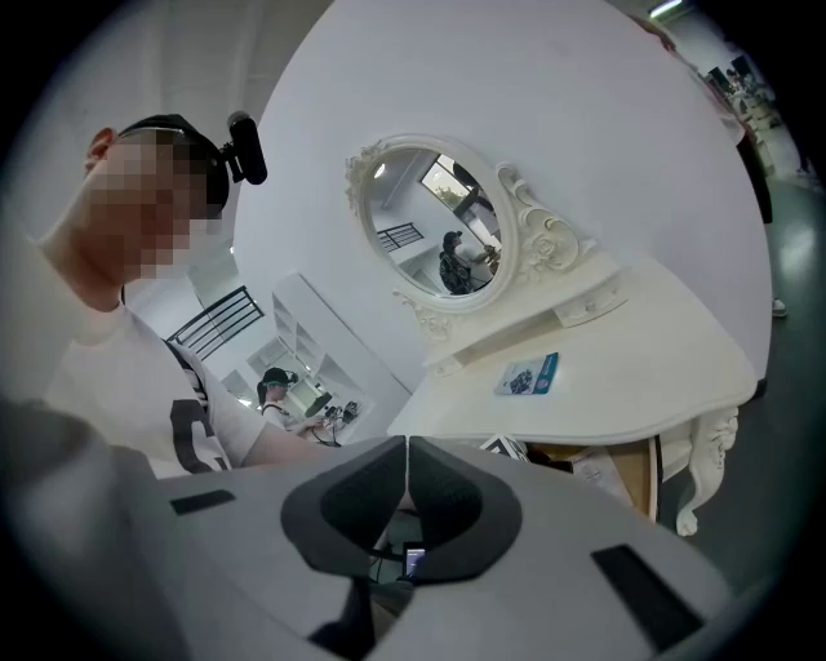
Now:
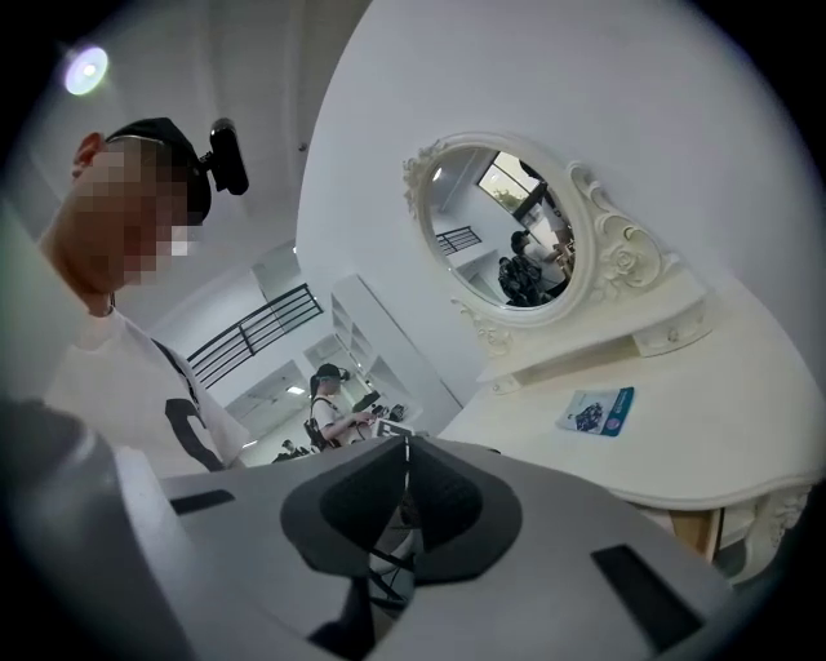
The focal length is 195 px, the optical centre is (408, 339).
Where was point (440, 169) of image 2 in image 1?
[382, 167]
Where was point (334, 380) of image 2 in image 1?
[282, 384]
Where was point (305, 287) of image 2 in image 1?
[243, 289]
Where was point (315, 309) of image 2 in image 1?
[255, 312]
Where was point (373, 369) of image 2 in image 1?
[322, 370]
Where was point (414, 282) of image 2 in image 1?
[357, 277]
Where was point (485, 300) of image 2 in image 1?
[424, 290]
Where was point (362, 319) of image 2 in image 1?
[306, 319]
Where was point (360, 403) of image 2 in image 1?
[312, 407]
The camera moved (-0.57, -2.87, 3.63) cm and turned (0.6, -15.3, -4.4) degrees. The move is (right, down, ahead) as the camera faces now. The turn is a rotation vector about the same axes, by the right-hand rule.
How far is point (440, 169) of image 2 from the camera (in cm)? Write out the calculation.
In image 1: (382, 167)
Lens distortion: too large to triangulate
Depth by eye ~ 52.3 cm
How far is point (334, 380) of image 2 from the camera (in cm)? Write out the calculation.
In image 1: (282, 384)
Lens distortion: too large to triangulate
Depth by eye ~ 143.7 cm
